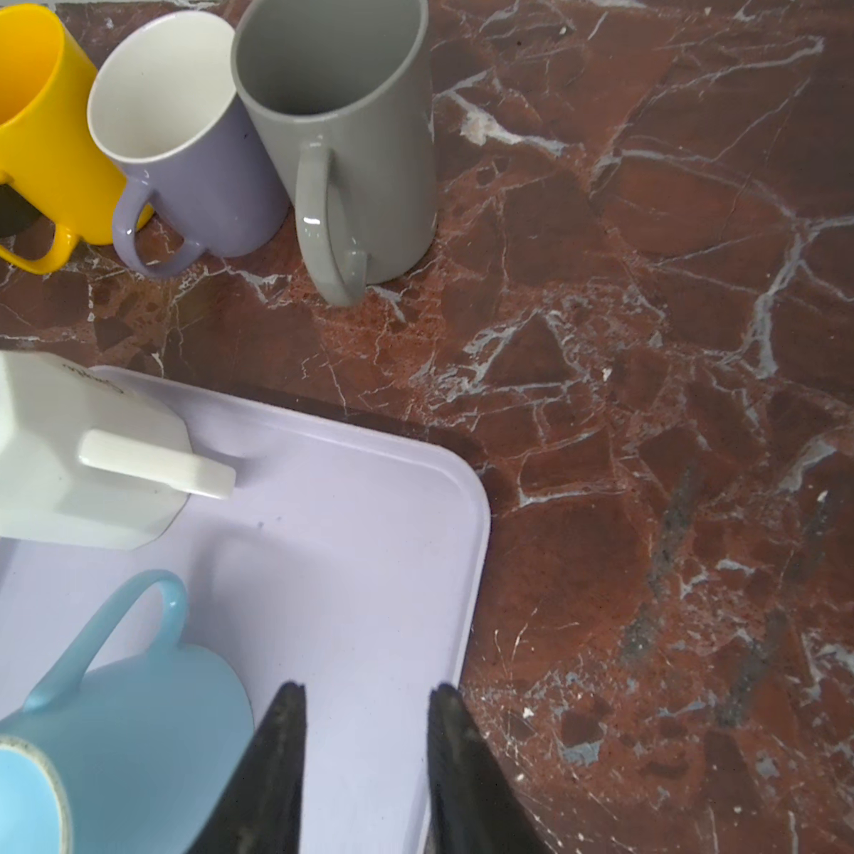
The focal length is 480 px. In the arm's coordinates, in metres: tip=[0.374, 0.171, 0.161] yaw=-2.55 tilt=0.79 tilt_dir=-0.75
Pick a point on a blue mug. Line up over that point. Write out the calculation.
Blue mug: at (100, 772)
Spot straight below the gripper: (424, 635)
Error right in the picture ≈ -0.100 m
Error up in the picture ≈ -0.034 m
Picture right, in the arm's axes = (cos(yaw), sin(yaw)) = (cos(-2.55), sin(-2.55)) = (-0.830, -0.558)
Picture up, in the arm's axes = (-sin(yaw), cos(yaw)) = (0.558, -0.830)
Move = error right * picture right + error up * picture up = -0.100 * (-0.830, -0.558) + (-0.034) * (0.558, -0.830) = (0.064, 0.084) m
New position = tip + move = (0.374, 0.171) + (0.064, 0.084) = (0.438, 0.255) m
Length of the move = sqrt(0.064^2 + 0.084^2) = 0.106 m
Lined up before moving (within 0.02 m)? 0.106 >= 0.02, so no
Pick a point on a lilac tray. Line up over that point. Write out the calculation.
Lilac tray: at (328, 567)
Spot straight below the gripper: (424, 635)
Error right in the picture ≈ -0.048 m
Error up in the picture ≈ 0.031 m
Picture right, in the arm's axes = (cos(yaw), sin(yaw)) = (cos(-2.55), sin(-2.55)) = (-0.830, -0.558)
Picture up, in the arm's axes = (-sin(yaw), cos(yaw)) = (0.558, -0.830)
Move = error right * picture right + error up * picture up = -0.048 * (-0.830, -0.558) + 0.031 * (0.558, -0.830) = (0.057, 0.001) m
New position = tip + move = (0.374, 0.171) + (0.057, 0.001) = (0.431, 0.172) m
Length of the move = sqrt(0.057^2 + 0.001^2) = 0.057 m
Lined up before moving (within 0.02 m)? 0.057 >= 0.02, so no
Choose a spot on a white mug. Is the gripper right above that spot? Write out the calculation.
White mug: at (29, 449)
Spot straight below the gripper: (424, 635)
Error right in the picture ≈ -0.138 m
Error up in the picture ≈ 0.069 m
Picture right, in the arm's axes = (cos(yaw), sin(yaw)) = (cos(-2.55), sin(-2.55)) = (-0.830, -0.558)
Picture up, in the arm's axes = (-sin(yaw), cos(yaw)) = (0.558, -0.830)
Move = error right * picture right + error up * picture up = -0.138 * (-0.830, -0.558) + 0.069 * (0.558, -0.830) = (0.153, 0.020) m
New position = tip + move = (0.374, 0.171) + (0.153, 0.020) = (0.527, 0.191) m
Length of the move = sqrt(0.153^2 + 0.020^2) = 0.154 m
Lined up (within 0.02 m)? 0.154 >= 0.02, so no
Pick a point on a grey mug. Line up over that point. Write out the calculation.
Grey mug: at (328, 60)
Spot straight below the gripper: (424, 635)
Error right in the picture ≈ -0.026 m
Error up in the picture ≈ 0.243 m
Picture right, in the arm's axes = (cos(yaw), sin(yaw)) = (cos(-2.55), sin(-2.55)) = (-0.830, -0.558)
Picture up, in the arm's axes = (-sin(yaw), cos(yaw)) = (0.558, -0.830)
Move = error right * picture right + error up * picture up = -0.026 * (-0.830, -0.558) + 0.243 * (0.558, -0.830) = (0.157, -0.187) m
New position = tip + move = (0.374, 0.171) + (0.157, -0.187) = (0.531, -0.016) m
Length of the move = sqrt(0.157^2 + (-0.187)^2) = 0.244 m
Lined up before moving (within 0.02 m)? 0.244 >= 0.02, so no
